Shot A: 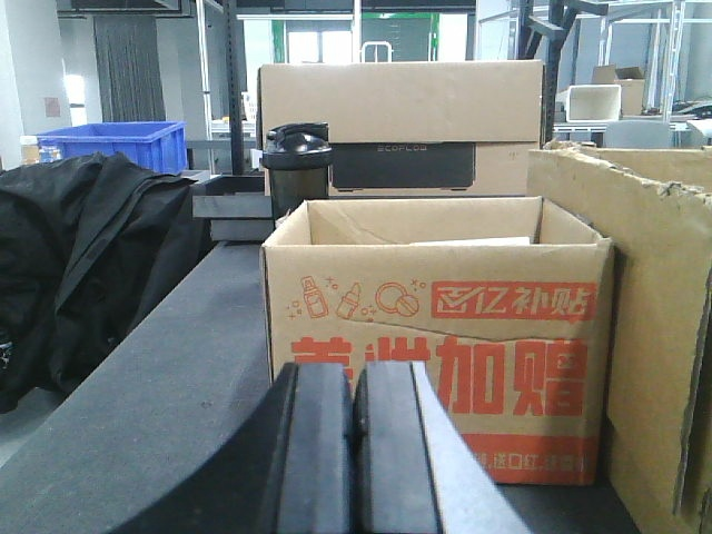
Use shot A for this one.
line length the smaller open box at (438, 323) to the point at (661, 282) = 11 centimeters.
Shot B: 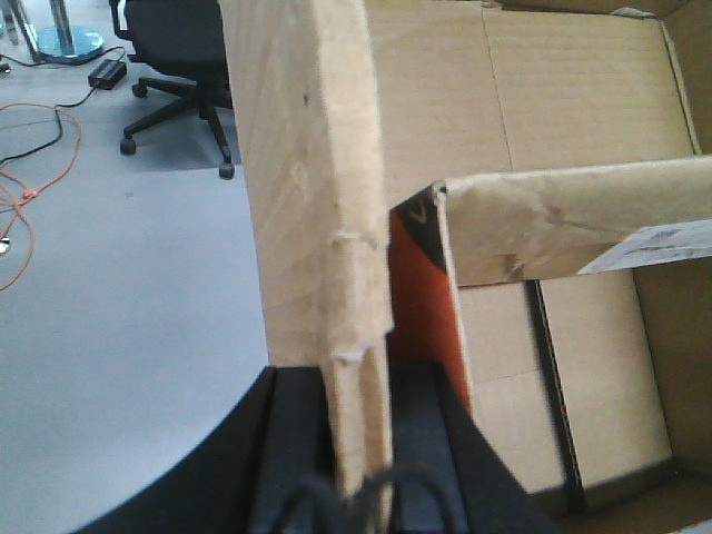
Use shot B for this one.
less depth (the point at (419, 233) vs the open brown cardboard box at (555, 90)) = The point at (419, 233).
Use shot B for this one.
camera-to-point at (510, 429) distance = 31 centimeters.
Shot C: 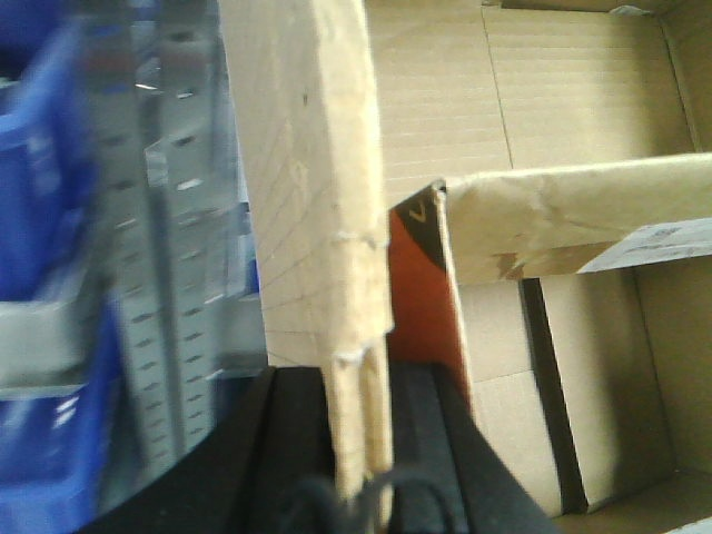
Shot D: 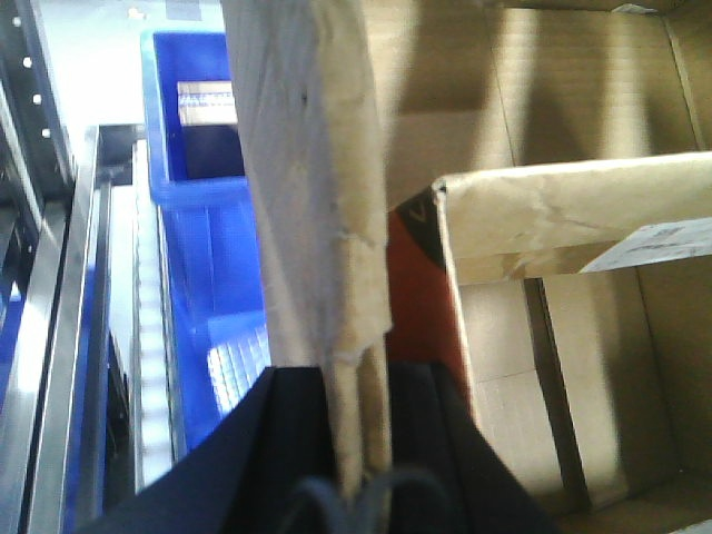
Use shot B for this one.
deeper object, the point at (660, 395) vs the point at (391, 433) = The point at (660, 395).
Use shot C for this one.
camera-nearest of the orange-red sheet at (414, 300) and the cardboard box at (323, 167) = The cardboard box.
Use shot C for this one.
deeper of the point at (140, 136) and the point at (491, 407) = The point at (140, 136).
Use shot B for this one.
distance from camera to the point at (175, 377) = 130 centimeters.
